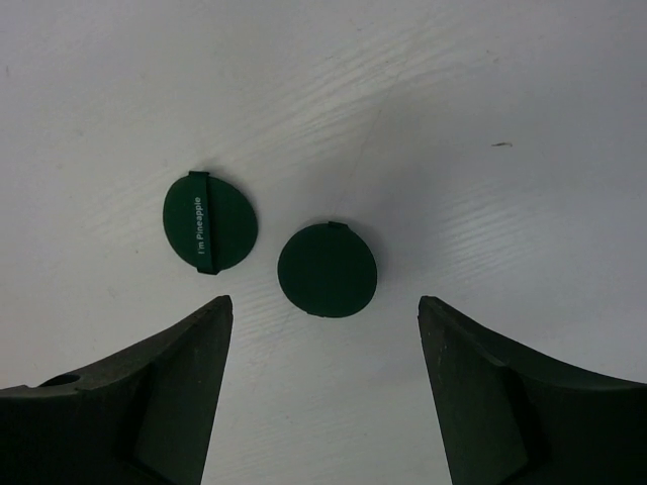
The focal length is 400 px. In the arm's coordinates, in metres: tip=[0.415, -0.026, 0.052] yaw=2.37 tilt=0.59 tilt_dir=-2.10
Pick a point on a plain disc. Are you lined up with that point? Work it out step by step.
Plain disc: at (328, 271)
Going straight down, the gripper lands at: (341, 262)
Error right in the image ≈ -0.007 m
Error up in the image ≈ -0.006 m
Image right, in the arm's axes = (cos(yaw), sin(yaw)) = (cos(2.37), sin(2.37)) = (-0.717, 0.697)
Image up, in the arm's axes = (-sin(yaw), cos(yaw)) = (-0.697, -0.717)
Move = error right × image right + error up × image up = -0.007 × (-0.717, 0.697) + (-0.006) × (-0.697, -0.717) = (0.009, -0.001) m
Goal = tip + move = (0.415, -0.026) + (0.009, -0.001) = (0.424, -0.027) m
Distance to move = √(0.009² + (-0.001)²) = 0.009 m
Lined up (within 0.02 m)? 0.009 < 0.02, so yes
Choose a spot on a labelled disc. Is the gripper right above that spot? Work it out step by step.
Labelled disc: at (211, 222)
Going straight down, the gripper lands at: (341, 262)
Error right in the image ≈ -0.066 m
Error up in the image ≈ 0.019 m
Image right, in the arm's axes = (cos(yaw), sin(yaw)) = (cos(2.37), sin(2.37)) = (-0.717, 0.697)
Image up, in the arm's axes = (-sin(yaw), cos(yaw)) = (-0.697, -0.717)
Move = error right × image right + error up × image up = -0.066 × (-0.717, 0.697) + 0.019 × (-0.697, -0.717) = (0.034, -0.060) m
Goal = tip + move = (0.415, -0.026) + (0.034, -0.060) = (0.449, -0.086) m
Distance to move = √(0.034² + (-0.060)²) = 0.069 m
Lined up (within 0.02 m)? 0.069 ≥ 0.02, so no
